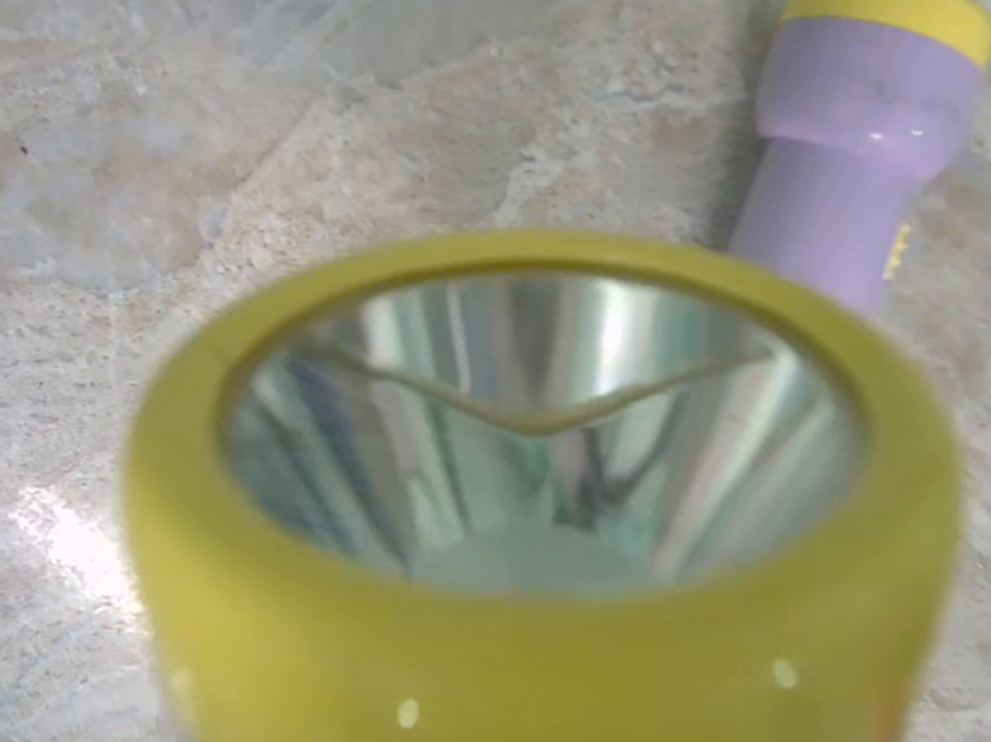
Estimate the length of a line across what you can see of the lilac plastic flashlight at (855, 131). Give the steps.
True size ~ 4.3 cm
Opposite edges: (757, 97), (949, 165)
Size in pixels = sqrt((949 - 757)**2 + (165 - 97)**2) = 204 px
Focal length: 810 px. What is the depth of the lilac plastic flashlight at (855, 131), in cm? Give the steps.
Distance = focal length * true size / size in pixels = 810 * 4.3 / 204 = 17.1 cm
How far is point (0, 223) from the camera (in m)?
0.18
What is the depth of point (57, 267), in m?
0.18
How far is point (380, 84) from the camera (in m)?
0.19
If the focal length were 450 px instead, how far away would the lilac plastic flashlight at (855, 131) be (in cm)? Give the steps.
Distance = focal length * true size / size in pixels = 450 * 4.3 / 204 = 9.5 cm
